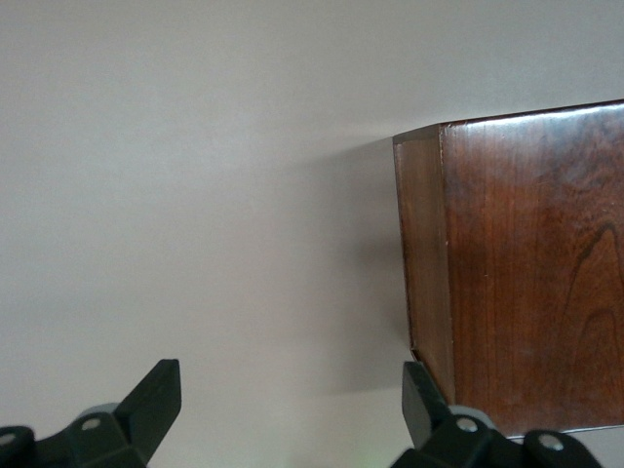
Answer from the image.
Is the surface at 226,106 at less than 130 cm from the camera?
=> Yes.
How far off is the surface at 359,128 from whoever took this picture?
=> 55.3 cm.
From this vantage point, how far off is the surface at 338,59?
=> 53.5 cm.
